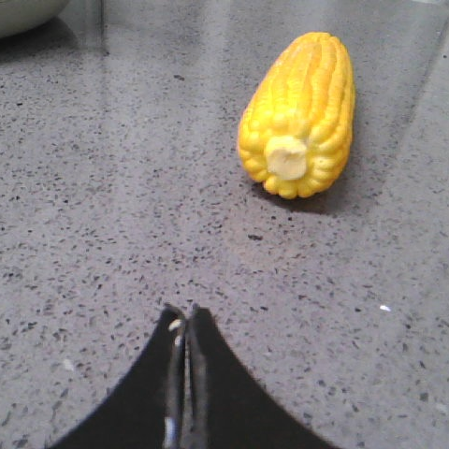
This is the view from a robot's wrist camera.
Question: What planar move lines the claw up with the corn, no forward motion in inches?
Answer: right: 1.9 in, up: 1.7 in

Question: Estimate how far from the lens the corn is. Report lengths in inches.
Answer: approx. 7.6 in

